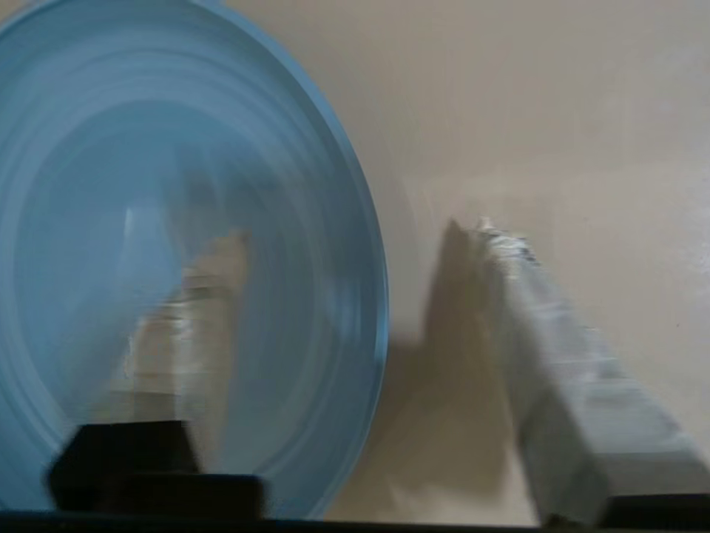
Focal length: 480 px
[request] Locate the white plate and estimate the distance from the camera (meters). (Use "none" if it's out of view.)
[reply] none
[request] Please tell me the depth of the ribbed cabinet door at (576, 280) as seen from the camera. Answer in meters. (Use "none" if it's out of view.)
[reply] none
